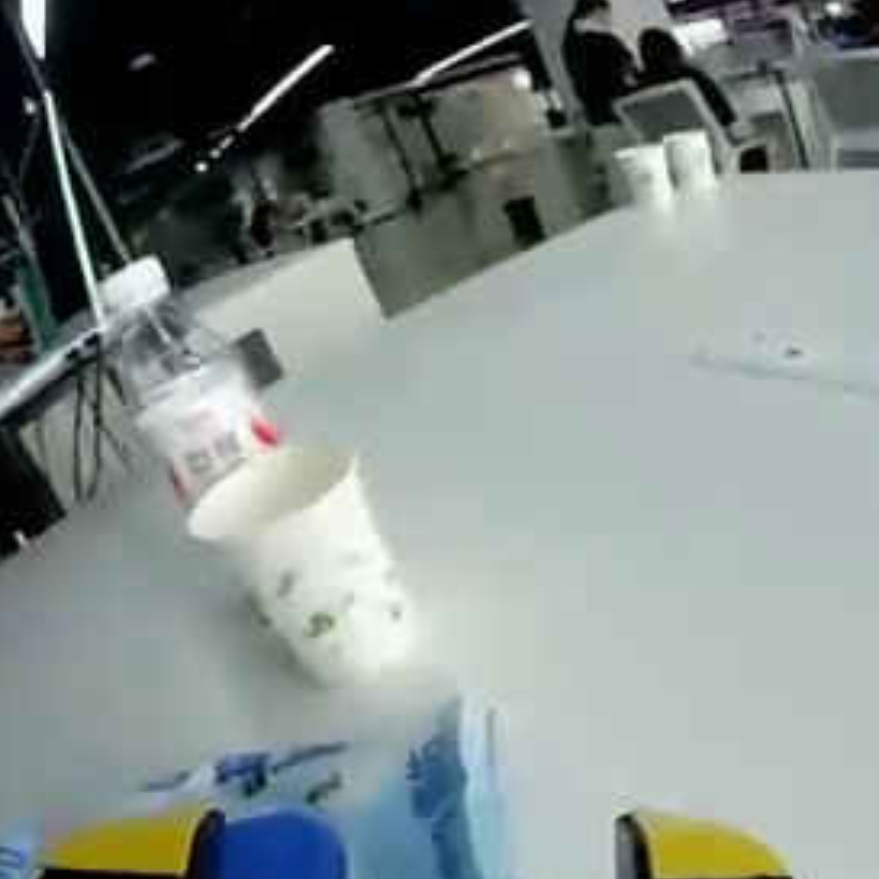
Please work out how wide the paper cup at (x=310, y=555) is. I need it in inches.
2.0 inches
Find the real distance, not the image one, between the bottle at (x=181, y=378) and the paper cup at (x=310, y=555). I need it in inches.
4.4 inches
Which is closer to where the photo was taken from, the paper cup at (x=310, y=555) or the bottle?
the paper cup
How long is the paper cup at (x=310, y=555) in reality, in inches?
4.0 inches
